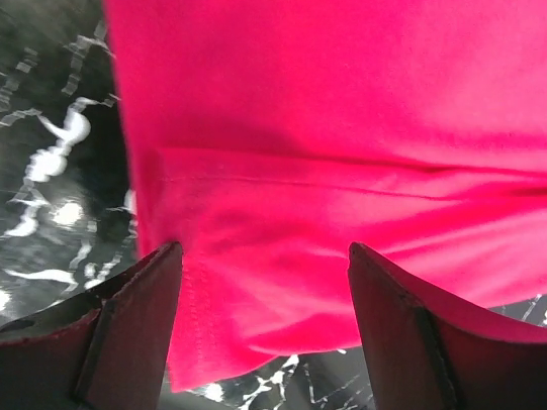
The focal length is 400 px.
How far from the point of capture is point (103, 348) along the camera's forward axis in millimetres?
80

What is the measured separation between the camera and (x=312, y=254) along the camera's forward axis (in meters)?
0.179

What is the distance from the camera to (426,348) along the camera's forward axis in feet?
0.259

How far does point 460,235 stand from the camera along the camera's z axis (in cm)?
19.5

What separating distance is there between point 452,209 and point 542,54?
0.077 m

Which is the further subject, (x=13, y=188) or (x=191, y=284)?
(x=191, y=284)

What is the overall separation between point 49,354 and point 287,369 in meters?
0.181

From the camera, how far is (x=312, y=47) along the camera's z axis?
0.141 m

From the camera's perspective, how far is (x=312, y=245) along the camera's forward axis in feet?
0.578

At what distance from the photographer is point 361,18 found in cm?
14.1

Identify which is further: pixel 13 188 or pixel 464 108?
pixel 464 108

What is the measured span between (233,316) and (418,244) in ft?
0.309

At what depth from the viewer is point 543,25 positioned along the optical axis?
16.6 cm

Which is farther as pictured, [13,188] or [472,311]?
[13,188]

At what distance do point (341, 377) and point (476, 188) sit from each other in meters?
0.136

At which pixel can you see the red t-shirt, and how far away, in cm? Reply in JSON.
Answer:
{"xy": [344, 76], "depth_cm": 14.9}

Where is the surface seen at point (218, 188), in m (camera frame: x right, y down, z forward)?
(-0.021, -0.006, 0.150)

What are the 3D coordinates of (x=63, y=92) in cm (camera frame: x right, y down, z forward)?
(-6.7, -3.6, 12.5)
